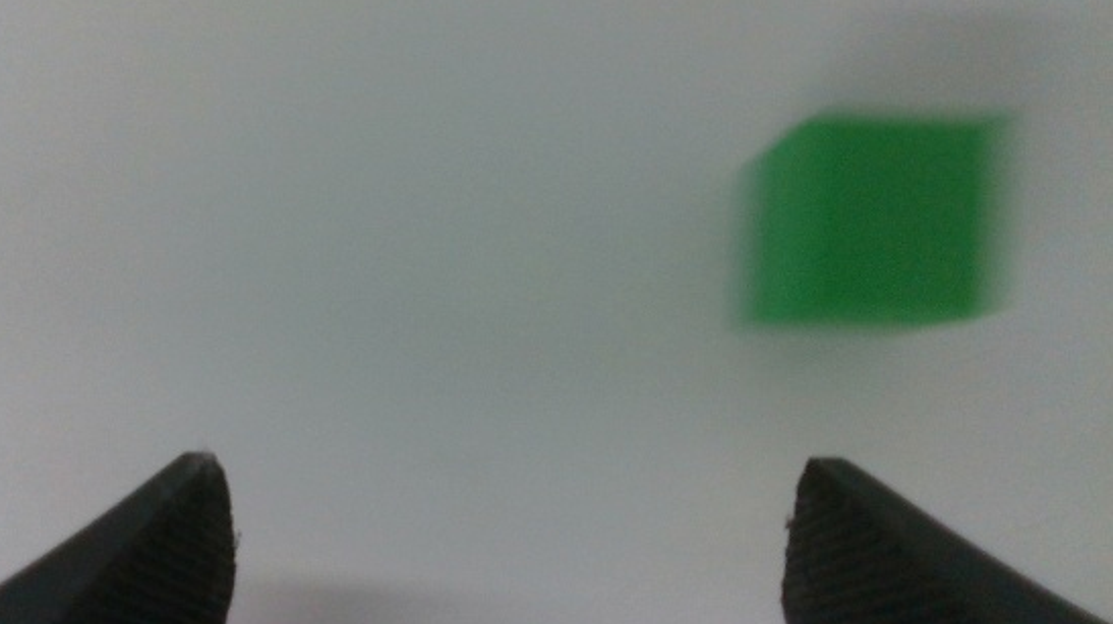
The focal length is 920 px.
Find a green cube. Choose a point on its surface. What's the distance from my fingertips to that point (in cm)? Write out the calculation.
Where the fingertips would meet: pixel (513, 519), depth: about 11.9 cm
Green cube: pixel (875, 198), depth: about 22.4 cm
Ahead = object depth - fingertip depth = 22.4 - 11.9 = 10.5 cm
Right of the fingertips: about 9.4 cm
Down from the fingertips: about -5.0 cm
Straight-line distance = sqrt(ahead^2 + right^2 + down^2) = sqrt(10.5^2 + 9.4^2 + (-5.0)^2) = 15.0 cm
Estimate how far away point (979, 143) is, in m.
0.223
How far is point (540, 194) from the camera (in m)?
0.280
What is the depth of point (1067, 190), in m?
0.289
